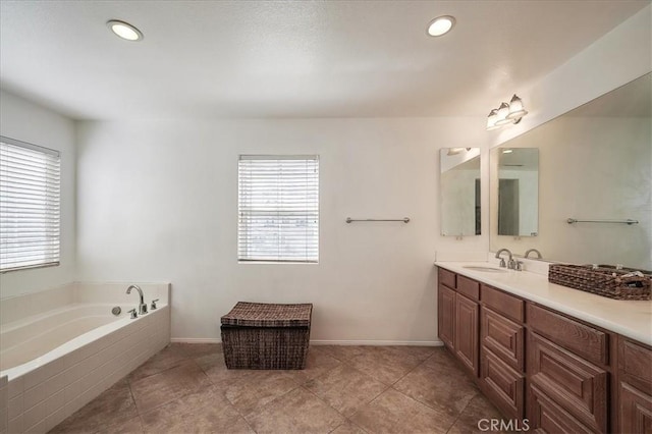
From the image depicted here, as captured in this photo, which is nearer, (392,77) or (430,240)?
(392,77)

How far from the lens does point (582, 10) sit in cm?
123

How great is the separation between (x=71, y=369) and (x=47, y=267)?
1.39 meters

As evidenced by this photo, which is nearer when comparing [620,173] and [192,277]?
[620,173]

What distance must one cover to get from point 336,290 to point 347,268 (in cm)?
27

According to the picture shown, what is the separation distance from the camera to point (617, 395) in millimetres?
913

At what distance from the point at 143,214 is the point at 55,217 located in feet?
2.59

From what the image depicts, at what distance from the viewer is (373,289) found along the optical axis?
8.13 feet

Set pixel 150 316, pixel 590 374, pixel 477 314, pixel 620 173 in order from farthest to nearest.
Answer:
pixel 150 316 > pixel 477 314 > pixel 620 173 > pixel 590 374

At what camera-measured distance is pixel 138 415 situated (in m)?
1.55

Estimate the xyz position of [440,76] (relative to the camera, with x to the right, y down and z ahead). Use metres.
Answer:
(0.87, -1.07, 1.78)

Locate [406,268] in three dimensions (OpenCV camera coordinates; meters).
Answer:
(0.86, 0.54, 2.47)

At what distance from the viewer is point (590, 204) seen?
1515 millimetres

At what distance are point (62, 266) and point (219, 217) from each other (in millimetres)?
1672

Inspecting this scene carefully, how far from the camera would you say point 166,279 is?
253 cm

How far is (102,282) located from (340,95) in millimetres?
3163

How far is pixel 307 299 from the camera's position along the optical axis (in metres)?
2.49

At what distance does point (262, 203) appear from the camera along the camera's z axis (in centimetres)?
258

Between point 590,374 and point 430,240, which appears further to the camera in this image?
point 430,240

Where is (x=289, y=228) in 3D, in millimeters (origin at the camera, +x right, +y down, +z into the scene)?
(-398, 129, 2578)

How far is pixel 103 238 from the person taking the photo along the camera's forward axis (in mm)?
2549

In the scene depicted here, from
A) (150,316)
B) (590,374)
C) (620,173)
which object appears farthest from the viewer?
(150,316)

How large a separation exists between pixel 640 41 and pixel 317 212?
7.78ft
